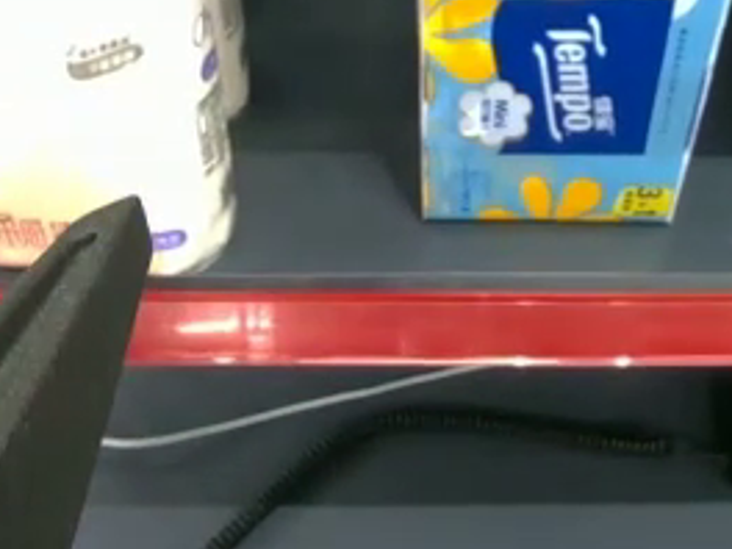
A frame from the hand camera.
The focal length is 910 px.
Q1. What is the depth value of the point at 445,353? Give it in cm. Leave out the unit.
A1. 46.5

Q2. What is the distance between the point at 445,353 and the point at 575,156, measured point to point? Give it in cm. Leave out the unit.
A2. 11.8

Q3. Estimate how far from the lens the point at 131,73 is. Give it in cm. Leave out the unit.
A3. 39.2

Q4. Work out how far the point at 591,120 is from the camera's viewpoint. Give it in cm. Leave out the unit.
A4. 42.8

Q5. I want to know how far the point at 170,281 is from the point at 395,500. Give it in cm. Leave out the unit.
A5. 41.5

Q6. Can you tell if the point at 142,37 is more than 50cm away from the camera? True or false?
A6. false

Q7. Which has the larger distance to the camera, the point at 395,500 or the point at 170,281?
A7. point at 395,500

